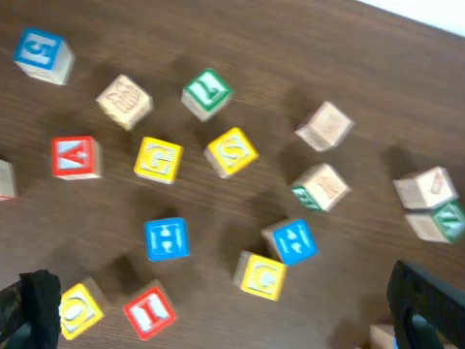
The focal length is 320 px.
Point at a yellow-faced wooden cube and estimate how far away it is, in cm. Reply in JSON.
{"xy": [260, 271], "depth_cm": 25.5}
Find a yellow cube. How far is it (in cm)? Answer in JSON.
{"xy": [157, 165], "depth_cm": 25.4}
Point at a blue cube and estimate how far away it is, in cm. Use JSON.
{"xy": [166, 231], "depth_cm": 24.8}
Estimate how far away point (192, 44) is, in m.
0.308
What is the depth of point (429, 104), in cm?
33.5
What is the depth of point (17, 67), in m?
0.283
